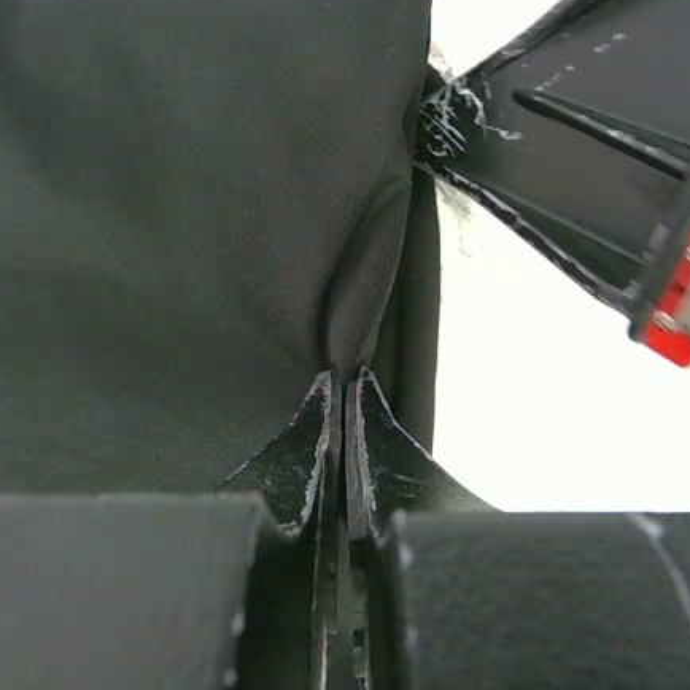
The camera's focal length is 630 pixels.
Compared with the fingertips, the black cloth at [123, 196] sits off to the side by 2 in to the left.
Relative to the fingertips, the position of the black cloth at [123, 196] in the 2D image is higher.
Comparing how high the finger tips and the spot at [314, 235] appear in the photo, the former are lower.
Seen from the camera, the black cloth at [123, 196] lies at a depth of 6 in.
